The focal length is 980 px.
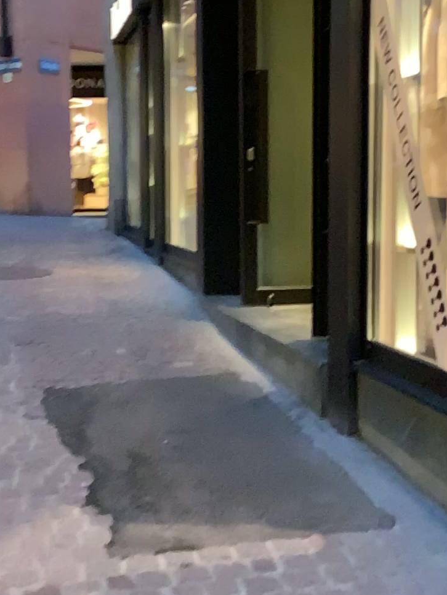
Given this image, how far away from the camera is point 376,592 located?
2.64 m

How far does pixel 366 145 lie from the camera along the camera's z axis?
3.96 metres

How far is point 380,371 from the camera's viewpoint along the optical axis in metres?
3.81

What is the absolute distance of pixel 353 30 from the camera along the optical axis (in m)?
3.86

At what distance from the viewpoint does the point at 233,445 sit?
12.6 ft

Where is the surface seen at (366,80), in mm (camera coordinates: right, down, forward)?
(577, -871, 3894)

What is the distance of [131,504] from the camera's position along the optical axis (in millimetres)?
3267

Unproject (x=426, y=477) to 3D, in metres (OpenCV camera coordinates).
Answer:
(0.69, 0.61, 3.34)

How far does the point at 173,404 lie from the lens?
4.27 metres

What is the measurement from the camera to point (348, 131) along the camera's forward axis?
3939mm

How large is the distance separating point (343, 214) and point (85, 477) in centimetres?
147

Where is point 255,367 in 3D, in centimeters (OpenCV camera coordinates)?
(16, 33, 471)

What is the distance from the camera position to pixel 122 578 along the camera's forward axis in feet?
9.04
